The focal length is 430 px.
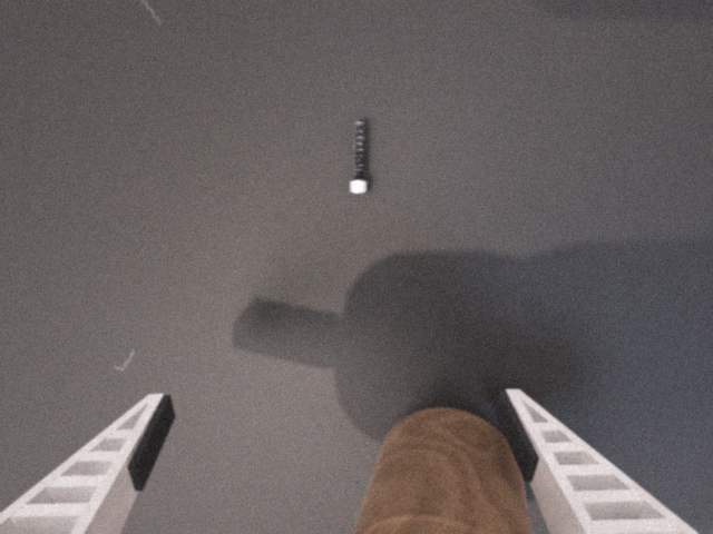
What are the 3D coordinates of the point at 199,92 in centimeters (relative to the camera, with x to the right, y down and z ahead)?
(-4.2, -4.7, 11.6)

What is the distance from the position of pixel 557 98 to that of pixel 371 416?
0.306 ft

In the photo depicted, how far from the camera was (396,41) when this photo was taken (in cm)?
10.1

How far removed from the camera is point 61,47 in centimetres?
12.5

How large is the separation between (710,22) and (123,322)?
0.169 m

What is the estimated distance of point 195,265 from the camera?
127mm

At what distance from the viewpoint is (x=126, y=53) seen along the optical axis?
0.120 metres

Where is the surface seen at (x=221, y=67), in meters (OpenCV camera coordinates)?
(-0.036, -0.053, 0.113)

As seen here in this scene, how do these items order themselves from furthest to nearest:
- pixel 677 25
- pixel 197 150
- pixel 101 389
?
pixel 101 389
pixel 197 150
pixel 677 25

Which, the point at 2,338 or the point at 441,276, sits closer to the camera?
the point at 441,276

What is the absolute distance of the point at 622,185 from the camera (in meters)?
0.095

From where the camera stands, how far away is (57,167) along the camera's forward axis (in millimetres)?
133

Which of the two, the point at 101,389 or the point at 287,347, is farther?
the point at 101,389

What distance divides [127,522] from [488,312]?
5.89 inches

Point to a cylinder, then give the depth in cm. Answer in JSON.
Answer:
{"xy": [445, 480], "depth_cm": 8.7}

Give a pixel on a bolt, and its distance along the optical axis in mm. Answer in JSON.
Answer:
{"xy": [359, 160], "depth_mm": 105}

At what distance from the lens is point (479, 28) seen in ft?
0.315

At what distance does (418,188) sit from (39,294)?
13.2cm

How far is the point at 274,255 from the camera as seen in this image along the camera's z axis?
0.393 feet
